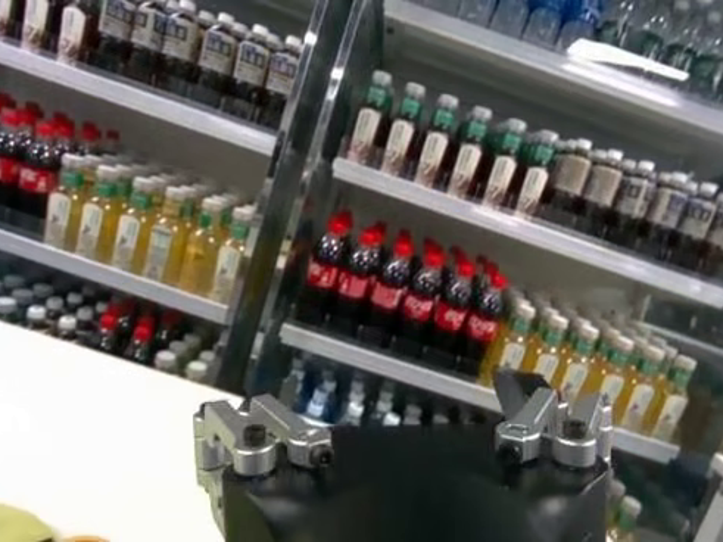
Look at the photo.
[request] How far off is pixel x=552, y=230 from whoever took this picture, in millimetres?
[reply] Approx. 968 mm.
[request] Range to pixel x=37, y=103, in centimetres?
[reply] Approx. 126.9 cm.
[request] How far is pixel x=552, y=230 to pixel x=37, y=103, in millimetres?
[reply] Approx. 1284 mm.
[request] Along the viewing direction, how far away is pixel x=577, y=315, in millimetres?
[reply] Approx. 1067 mm.
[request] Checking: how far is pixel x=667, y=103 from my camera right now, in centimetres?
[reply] Approx. 94.9 cm.
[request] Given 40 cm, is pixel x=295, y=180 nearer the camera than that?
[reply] Nope.
